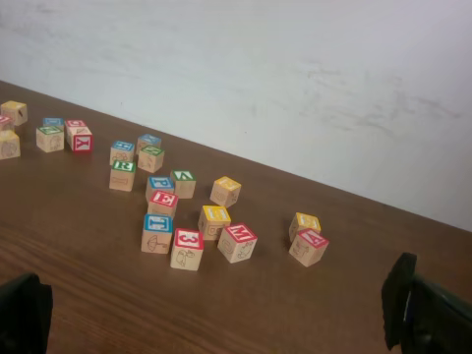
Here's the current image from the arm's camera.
To grasp the block near (188, 247), what opening width is needed? Use a full sentence.
=> The width across the block near (188, 247) works out to 3.0 cm.
Compute the depth of the block near (188, 247) in camera coordinates. Use a full sentence.
=> The depth of the block near (188, 247) is 32.8 cm.
